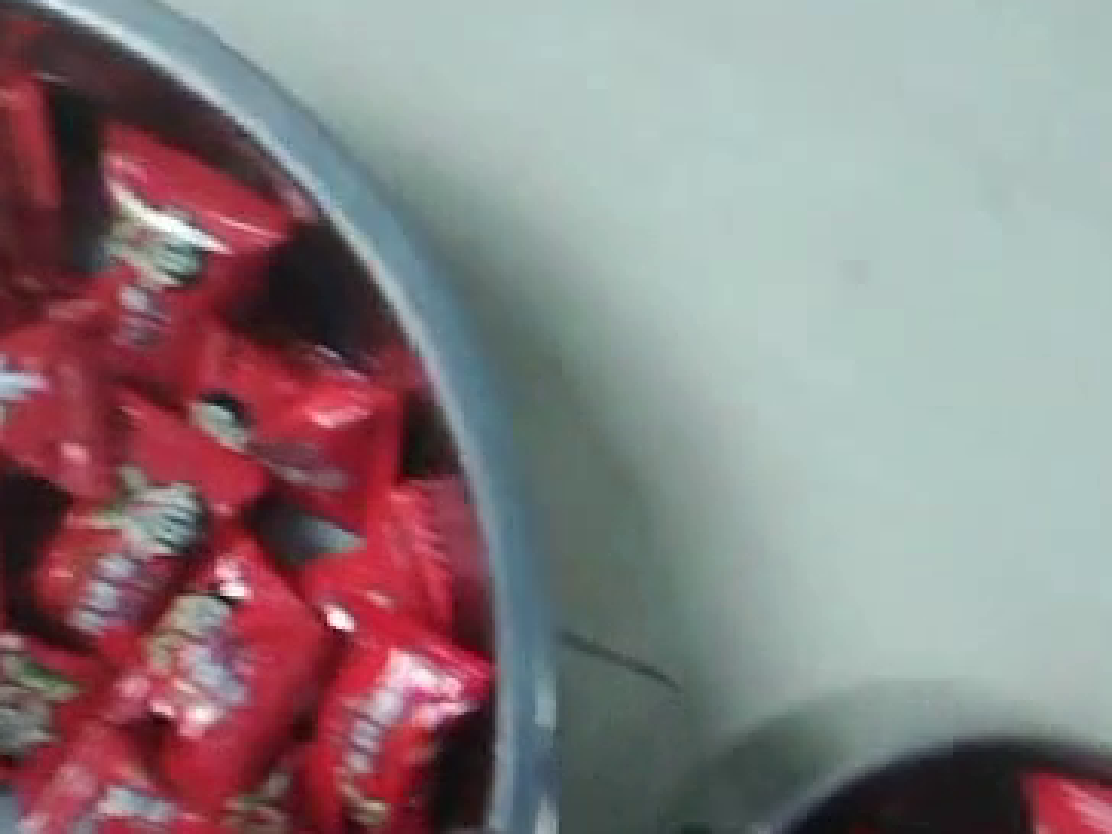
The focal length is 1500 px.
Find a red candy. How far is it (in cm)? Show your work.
Pixel: (117, 554)
Endpoints: (80, 636), (197, 435)
Size in the image = sqrt((197 - 80)^2 + (636 - 435)^2) = 233 px
True size ≈ 3.4 cm
Depth = focal length * true size / size in the image = 1500 * 3.4 / 233 = 21.9 cm
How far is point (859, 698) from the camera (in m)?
0.237
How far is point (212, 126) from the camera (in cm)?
21.2
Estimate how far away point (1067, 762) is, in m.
0.162
